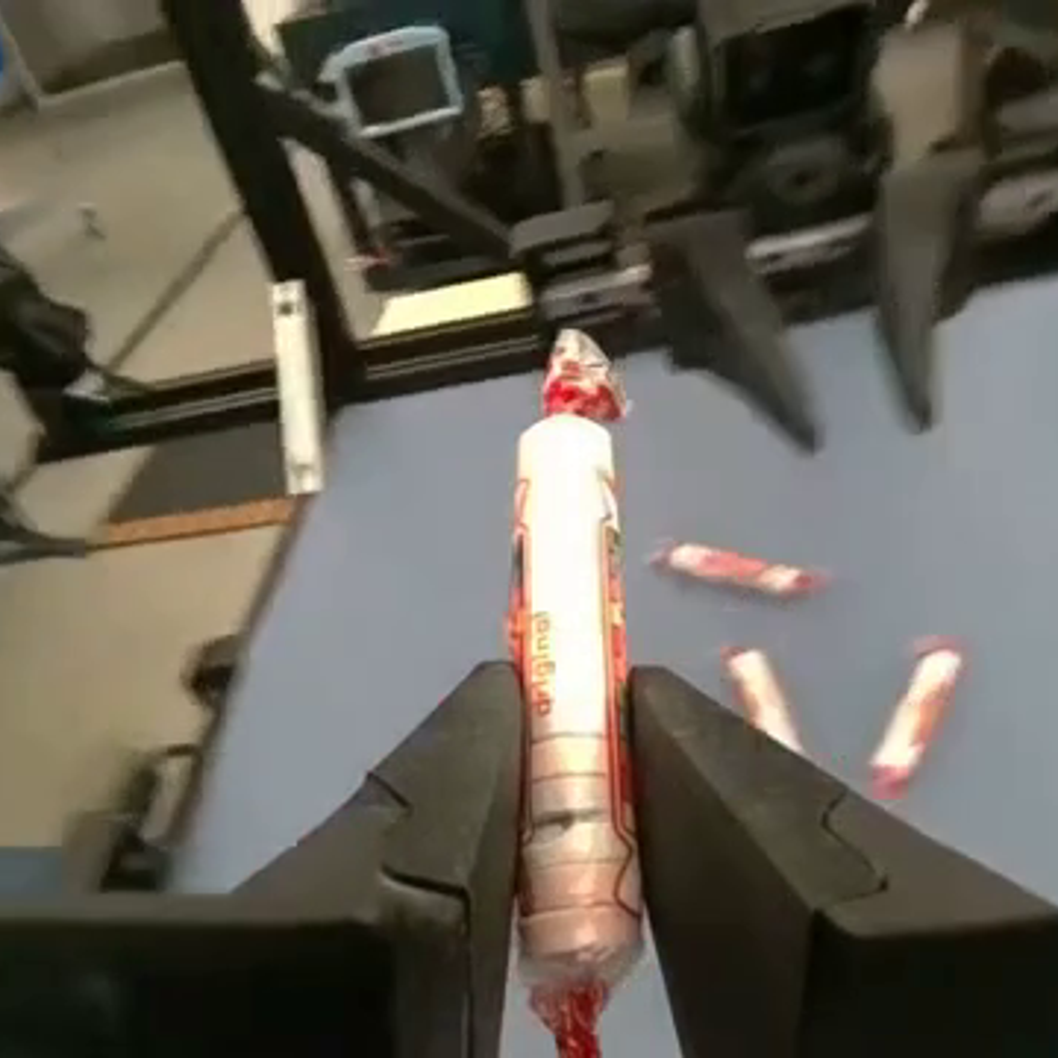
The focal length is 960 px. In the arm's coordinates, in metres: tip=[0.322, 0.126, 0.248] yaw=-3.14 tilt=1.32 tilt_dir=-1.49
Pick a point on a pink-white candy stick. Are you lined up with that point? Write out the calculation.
Pink-white candy stick: pixel (568, 659)
Where the gripper would land if lowered vertically: (584, 693)
Offset right in the image: about 0.000 m
Offset up in the image: about -0.002 m
Image right, in the arm's axes = (cos(yaw), sin(yaw)) = (cos(-3.14), sin(-3.14)) = (-1.000, -0.002)
Image up, in the arm's axes = (-sin(yaw), cos(yaw)) = (0.002, -1.000)
Move = offset right * image right + offset up * image up = 0.000 * (-1.000, -0.002) + (-0.002) * (0.002, -1.000) = (0.000, 0.002) m
Target = tip + move = (0.322, 0.126) + (0.000, 0.002) = (0.322, 0.128) m
Distance to move = sqrt(0.000^2 + 0.002^2) = 0.002 m
Lined up (within 0.02 m)? 0.002 < 0.02, so yes
